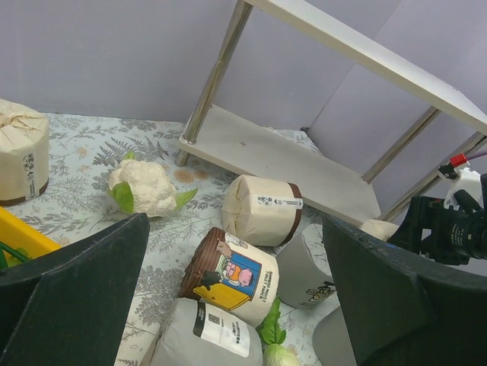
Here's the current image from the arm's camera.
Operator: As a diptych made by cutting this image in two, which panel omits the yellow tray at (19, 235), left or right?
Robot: Right
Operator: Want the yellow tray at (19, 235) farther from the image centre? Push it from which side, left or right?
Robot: Right
